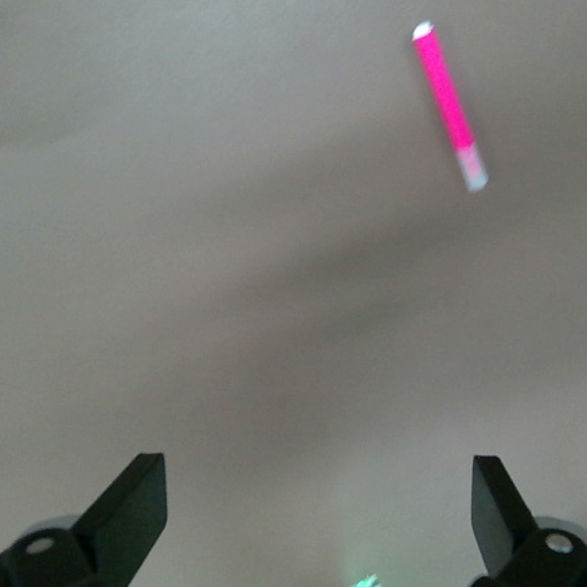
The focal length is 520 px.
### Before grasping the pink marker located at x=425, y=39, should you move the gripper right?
Yes

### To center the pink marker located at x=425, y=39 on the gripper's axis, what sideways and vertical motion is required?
Right: 63 mm, up: 212 mm

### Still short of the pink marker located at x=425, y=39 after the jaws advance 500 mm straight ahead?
No

